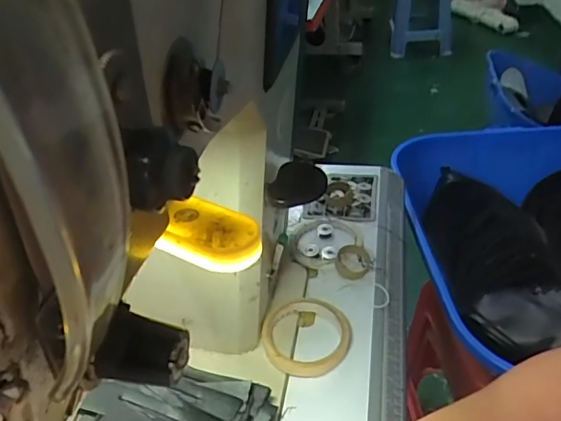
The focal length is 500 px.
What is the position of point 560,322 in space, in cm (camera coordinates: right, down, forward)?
(33.6, 13.4, 60.0)

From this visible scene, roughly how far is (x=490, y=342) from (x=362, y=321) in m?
0.228

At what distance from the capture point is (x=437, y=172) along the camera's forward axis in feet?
3.148

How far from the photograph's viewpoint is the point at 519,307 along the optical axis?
2.052ft

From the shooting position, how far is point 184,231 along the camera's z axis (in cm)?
22.5

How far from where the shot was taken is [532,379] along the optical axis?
1.186ft

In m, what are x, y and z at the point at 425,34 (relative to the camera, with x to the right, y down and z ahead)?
(0.605, -0.733, 2.085)

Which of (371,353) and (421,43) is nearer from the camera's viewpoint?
(371,353)

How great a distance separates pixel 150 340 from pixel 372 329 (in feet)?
1.330

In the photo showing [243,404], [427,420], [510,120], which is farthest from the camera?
[510,120]

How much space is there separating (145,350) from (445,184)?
83.4 centimetres

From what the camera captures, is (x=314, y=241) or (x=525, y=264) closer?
(x=314, y=241)

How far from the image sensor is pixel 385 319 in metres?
0.539

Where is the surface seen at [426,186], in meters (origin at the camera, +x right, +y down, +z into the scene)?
(0.283, -0.047, 0.970)

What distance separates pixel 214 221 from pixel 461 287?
0.575m

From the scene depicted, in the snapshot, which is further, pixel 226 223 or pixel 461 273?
pixel 461 273

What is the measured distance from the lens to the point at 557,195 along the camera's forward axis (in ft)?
2.907

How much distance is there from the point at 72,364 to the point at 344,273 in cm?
47.4

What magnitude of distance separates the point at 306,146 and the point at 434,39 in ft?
2.301

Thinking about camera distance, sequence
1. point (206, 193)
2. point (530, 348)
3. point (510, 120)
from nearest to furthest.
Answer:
point (206, 193) < point (530, 348) < point (510, 120)

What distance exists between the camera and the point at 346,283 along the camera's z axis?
1.888 ft

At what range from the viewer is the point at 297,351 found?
520mm

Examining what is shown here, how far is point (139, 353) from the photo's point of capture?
14.9 centimetres
